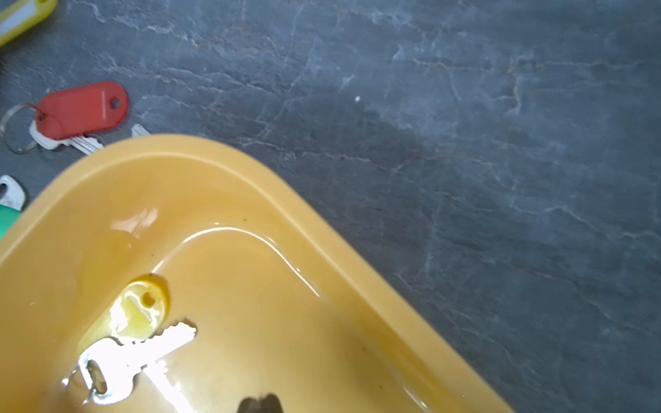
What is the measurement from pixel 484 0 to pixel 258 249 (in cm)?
13.0

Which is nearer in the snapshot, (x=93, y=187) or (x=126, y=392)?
(x=93, y=187)

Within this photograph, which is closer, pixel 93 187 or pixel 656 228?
pixel 93 187

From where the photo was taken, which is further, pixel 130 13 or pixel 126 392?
pixel 130 13

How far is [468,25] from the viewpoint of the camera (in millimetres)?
154

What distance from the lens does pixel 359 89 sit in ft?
0.496

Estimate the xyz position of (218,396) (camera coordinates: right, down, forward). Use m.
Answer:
(-0.046, 0.073, 0.135)

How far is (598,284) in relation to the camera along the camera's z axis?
0.472ft

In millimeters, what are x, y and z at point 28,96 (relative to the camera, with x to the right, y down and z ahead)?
(-156, -53, 151)

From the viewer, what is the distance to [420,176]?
0.148 meters

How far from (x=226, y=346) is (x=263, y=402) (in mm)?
55

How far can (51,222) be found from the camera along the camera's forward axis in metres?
0.084

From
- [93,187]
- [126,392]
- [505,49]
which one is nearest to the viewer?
[93,187]

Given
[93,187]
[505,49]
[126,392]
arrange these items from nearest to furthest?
1. [93,187]
2. [126,392]
3. [505,49]

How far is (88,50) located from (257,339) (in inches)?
6.09

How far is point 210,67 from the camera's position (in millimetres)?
152

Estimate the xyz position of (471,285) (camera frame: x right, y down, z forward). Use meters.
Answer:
(0.050, 0.028, 0.143)

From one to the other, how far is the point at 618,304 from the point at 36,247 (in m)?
0.191

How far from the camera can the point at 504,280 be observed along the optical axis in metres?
0.144

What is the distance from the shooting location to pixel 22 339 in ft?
0.342

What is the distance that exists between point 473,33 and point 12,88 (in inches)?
8.67

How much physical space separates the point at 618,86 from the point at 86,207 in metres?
0.188

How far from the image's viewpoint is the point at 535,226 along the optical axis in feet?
0.479
